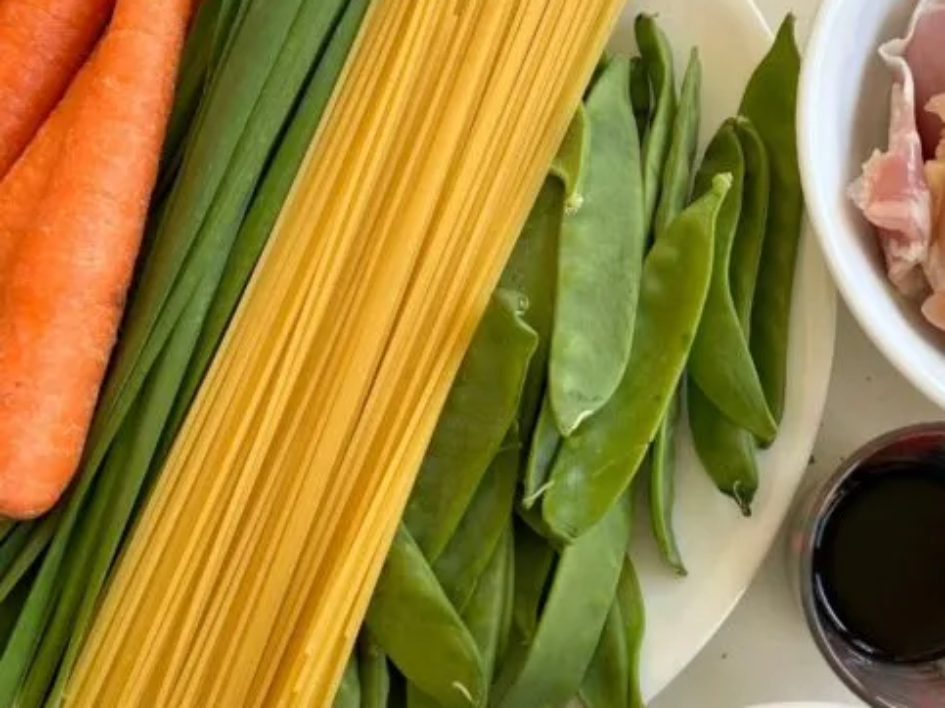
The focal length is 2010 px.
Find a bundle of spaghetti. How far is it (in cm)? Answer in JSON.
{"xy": [353, 345], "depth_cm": 36.8}
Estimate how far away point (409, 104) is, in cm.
37.5
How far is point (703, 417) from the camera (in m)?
0.39
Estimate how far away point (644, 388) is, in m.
0.37
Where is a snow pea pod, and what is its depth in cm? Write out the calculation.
Position in the image: (666, 216)
Edge pixels: (666, 560), (693, 51)
Apparent span = sqrt((693 - 666)^2 + (560 - 51)^2) = 510 px
True span ≈ 9.8 cm
Depth = focal length * true span / apparent span = 2010 * 9.8 / 510 = 38.6 cm
